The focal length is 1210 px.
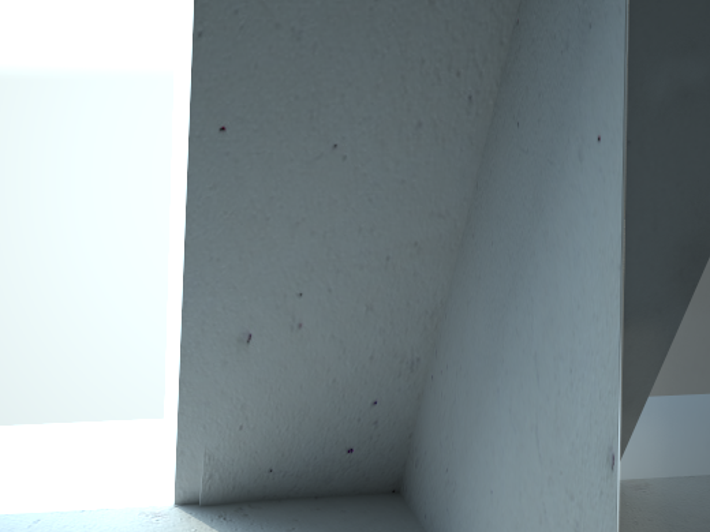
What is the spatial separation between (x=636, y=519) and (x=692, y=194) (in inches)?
14.8

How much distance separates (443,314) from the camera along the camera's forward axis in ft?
6.75

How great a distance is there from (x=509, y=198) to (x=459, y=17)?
0.26 meters

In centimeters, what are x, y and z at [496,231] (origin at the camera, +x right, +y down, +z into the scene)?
(20, -5, 176)

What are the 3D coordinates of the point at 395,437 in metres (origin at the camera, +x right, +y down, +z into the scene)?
(0.07, 0.32, 2.29)

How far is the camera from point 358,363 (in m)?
2.12

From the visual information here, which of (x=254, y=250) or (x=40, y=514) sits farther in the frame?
(x=40, y=514)

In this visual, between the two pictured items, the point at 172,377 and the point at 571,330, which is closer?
the point at 571,330

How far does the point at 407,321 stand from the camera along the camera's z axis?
2057 millimetres

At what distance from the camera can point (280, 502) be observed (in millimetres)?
2351

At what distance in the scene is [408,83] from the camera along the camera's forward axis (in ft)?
5.56

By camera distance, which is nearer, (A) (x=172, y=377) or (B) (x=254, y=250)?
(B) (x=254, y=250)

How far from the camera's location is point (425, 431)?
220 cm

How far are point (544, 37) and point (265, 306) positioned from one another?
68cm

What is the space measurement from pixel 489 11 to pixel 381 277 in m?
0.52

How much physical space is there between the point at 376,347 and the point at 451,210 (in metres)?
0.32

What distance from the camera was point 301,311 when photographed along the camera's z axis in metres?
2.00

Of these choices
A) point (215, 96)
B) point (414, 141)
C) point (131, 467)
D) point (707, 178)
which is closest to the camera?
point (707, 178)

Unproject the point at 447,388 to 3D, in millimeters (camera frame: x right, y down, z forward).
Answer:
(152, 202, 2048)

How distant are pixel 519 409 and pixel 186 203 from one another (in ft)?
1.85

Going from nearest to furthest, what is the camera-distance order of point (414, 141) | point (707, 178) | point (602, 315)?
point (707, 178) → point (602, 315) → point (414, 141)

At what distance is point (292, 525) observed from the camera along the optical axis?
7.33 ft

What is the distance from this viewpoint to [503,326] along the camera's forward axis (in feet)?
5.74
